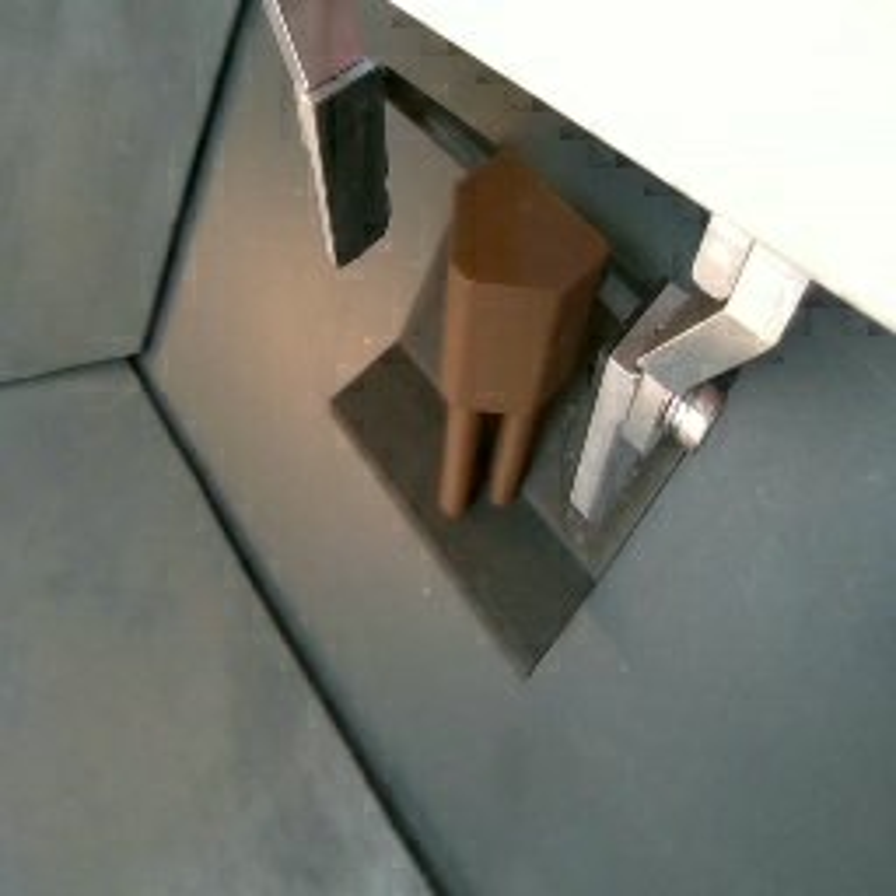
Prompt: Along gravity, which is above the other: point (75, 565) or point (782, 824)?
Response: point (75, 565)

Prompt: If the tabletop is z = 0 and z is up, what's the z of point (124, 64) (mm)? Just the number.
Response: 37

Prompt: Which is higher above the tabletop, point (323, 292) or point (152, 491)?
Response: point (152, 491)

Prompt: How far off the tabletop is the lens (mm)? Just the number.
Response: 214

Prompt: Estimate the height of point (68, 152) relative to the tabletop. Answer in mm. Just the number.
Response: 49

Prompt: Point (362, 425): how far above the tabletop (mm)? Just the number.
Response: 33

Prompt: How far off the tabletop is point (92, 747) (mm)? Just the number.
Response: 82

